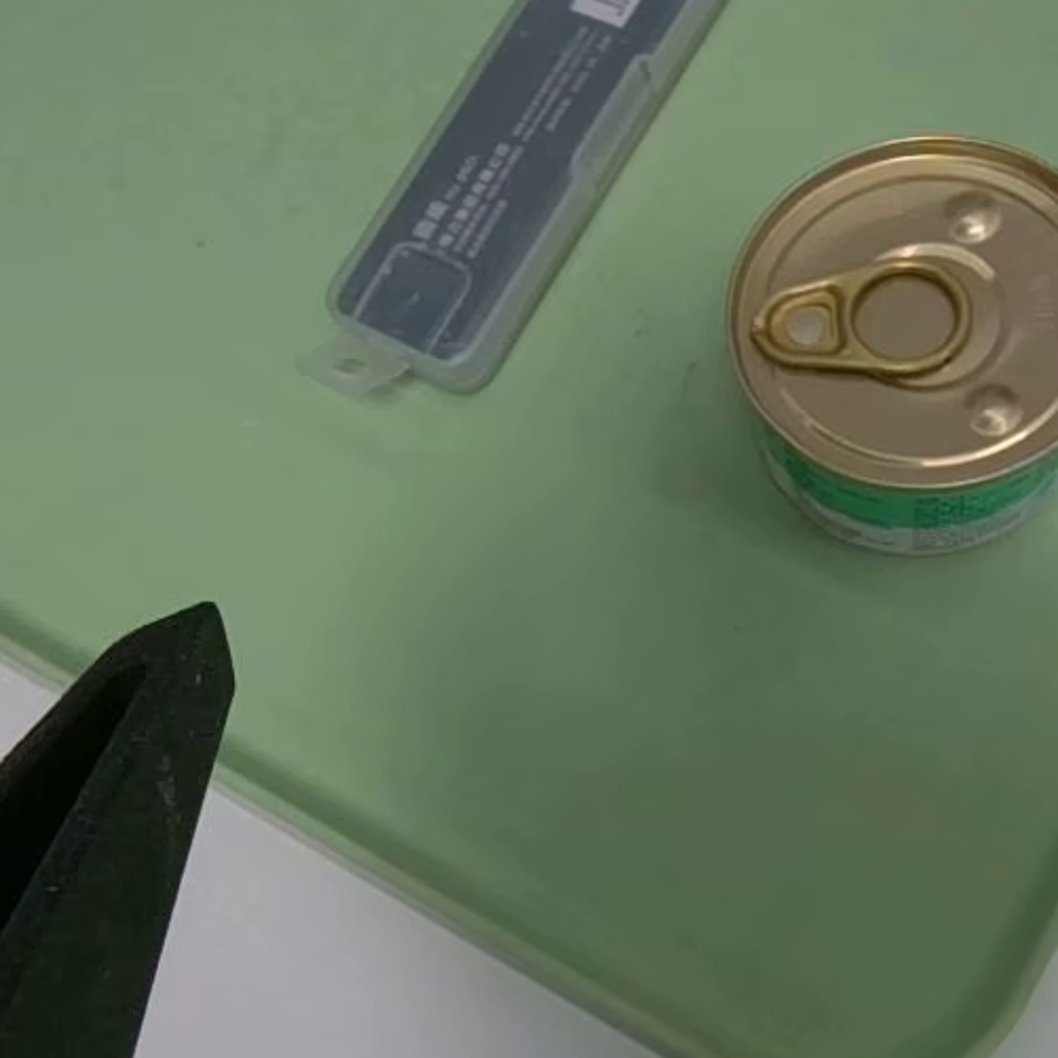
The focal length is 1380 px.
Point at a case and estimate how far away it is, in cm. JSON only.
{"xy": [533, 150], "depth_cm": 27.4}
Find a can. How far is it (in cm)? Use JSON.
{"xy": [928, 338], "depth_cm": 22.9}
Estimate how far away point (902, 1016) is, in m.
0.235
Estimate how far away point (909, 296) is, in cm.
23.2
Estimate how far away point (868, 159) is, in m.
0.237
